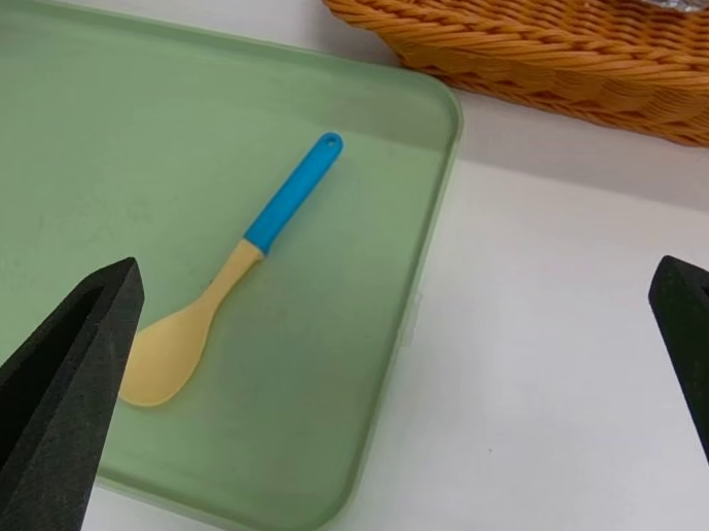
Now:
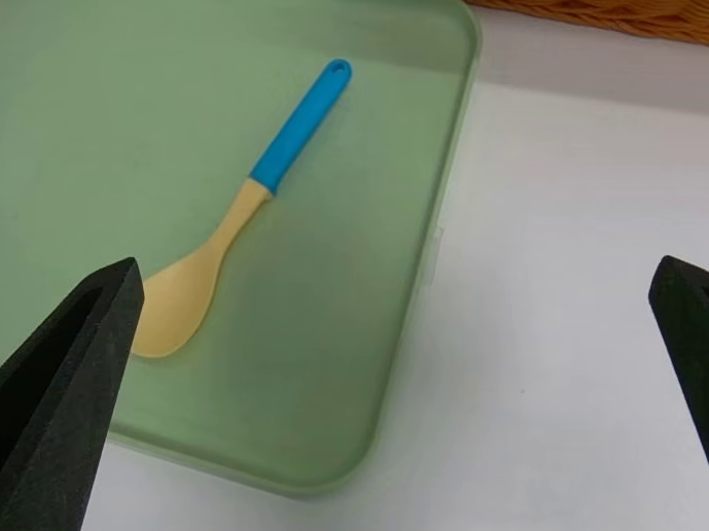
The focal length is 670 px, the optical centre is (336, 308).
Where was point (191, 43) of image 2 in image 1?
[193, 108]
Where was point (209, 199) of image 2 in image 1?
[204, 255]
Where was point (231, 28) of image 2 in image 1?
[231, 96]
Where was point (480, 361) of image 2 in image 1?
[453, 420]
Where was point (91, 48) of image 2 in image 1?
[97, 106]
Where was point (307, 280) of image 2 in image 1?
[294, 337]
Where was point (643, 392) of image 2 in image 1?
[601, 454]
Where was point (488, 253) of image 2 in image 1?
[463, 319]
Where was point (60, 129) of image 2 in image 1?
[63, 181]
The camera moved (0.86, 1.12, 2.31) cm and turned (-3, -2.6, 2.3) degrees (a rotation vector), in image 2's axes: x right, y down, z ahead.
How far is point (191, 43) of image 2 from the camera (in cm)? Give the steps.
Same point in image 1: (193, 108)
Lens distortion: small
With the camera's turn undone = (193, 108) rotated by (3, 2.6, -2.3) degrees = (214, 77)
Shift in y = 77 - 43 = 34 px
Pixels from centre = 77 - 308 = -231 px
Depth = (focal length * move down - pixels from centre * move ahead) / shift = (670 * 1.12 - (-231) * 2.31) / 34 = (750.4 - (-533.61)) / 34 = 1284.01 / 34 = 37.8 cm
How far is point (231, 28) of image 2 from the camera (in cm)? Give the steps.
Same point in image 1: (231, 96)
Lens distortion: small
With the camera's turn undone = (231, 96) rotated by (3, 2.6, -2.3) degrees = (251, 62)
Shift in y = 62 - 28 = 34 px
Pixels from centre = 62 - 308 = -246 px
Depth = (focal length * move down - pixels from centre * move ahead) / shift = (670 * 1.12 - (-246) * 2.31) / 34 = (750.4 - (-568.26)) / 34 = 1318.66 / 34 = 38.8 cm
